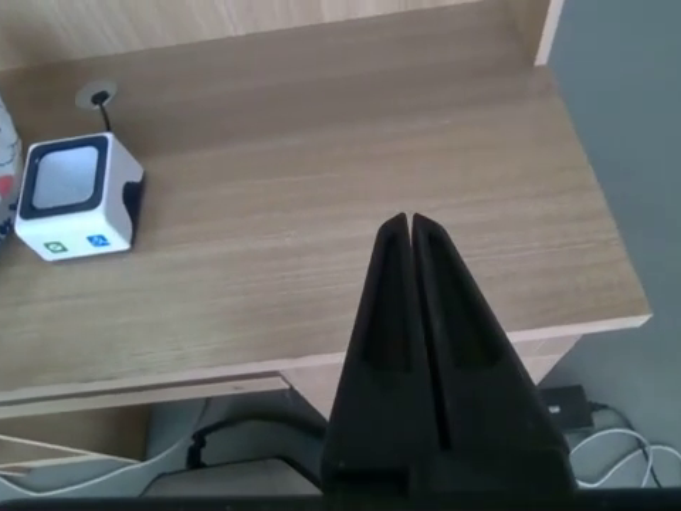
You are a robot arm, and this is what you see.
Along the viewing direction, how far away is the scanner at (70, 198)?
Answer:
45.6 centimetres.
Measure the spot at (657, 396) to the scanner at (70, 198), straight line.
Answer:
112.4 centimetres.
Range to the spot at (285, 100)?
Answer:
55.6 centimetres.
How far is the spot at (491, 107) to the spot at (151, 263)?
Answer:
40.4 centimetres.
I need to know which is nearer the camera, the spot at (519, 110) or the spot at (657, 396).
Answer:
The spot at (519, 110).
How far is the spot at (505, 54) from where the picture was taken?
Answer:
55.4 centimetres.
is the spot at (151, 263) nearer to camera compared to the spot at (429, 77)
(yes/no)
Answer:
Yes.
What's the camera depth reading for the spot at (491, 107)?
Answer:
52.2 centimetres.
